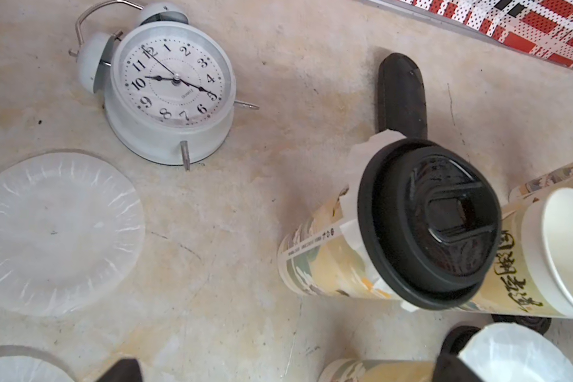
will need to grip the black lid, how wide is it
0.079 meters

